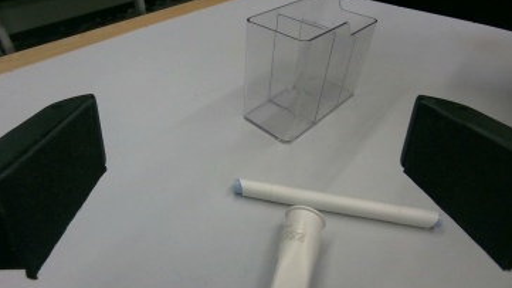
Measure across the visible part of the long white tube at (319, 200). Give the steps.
Actual span: about 14.7 cm
Opposite edges: (233, 186), (437, 221)
Span in pixels = sqrt((437 - 233)^2 + (221 - 186)^2) = 207 px
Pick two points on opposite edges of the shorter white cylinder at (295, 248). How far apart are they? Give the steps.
Actual span: about 2.3 cm
Opposite edges: (280, 245), (318, 253)
Span in pixels = sqrt((318 - 280)^2 + (253 - 245)^2) = 39 px
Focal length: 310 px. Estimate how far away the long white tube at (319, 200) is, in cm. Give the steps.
Distance from the camera = focal length * actual span / span in pixels = 310 * 14.7 / 207 = 22.0 cm
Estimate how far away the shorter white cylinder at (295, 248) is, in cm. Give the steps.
Distance from the camera = focal length * actual span / span in pixels = 310 * 2.3 / 39 = 18.3 cm
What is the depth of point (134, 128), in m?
0.303
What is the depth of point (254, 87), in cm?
28.1
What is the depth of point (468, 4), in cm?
78.4
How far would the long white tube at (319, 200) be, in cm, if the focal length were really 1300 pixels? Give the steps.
Distance from the camera = focal length * actual span / span in pixels = 1300 * 14.7 / 207 = 92.3 cm
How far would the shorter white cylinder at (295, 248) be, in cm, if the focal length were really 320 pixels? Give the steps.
Distance from the camera = focal length * actual span / span in pixels = 320 * 2.3 / 39 = 18.9 cm
